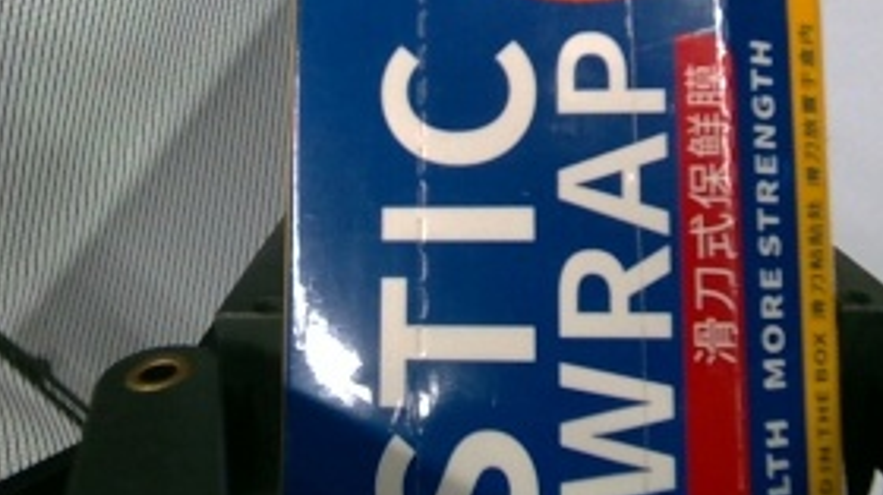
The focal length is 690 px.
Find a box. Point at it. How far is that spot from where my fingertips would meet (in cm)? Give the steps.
Where the fingertips would meet: at (526, 231), depth ≈ 11.2 cm
Box: at (547, 130), depth ≈ 6.4 cm
Forward = object depth - fingertip depth = 6.4 - 11.2 = -4.8 cm
Right of the fingertips ≈ -0.2 cm
Down from the fingertips ≈ -1.2 cm
Distance = sqrt(forward^2 + right^2 + down^2) = sqrt((-4.8)^2 + (-0.2)^2 + (-1.2)^2) = 5.0 cm
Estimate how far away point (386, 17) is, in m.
0.066
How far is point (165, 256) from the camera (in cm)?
28.8
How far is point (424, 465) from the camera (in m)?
0.061
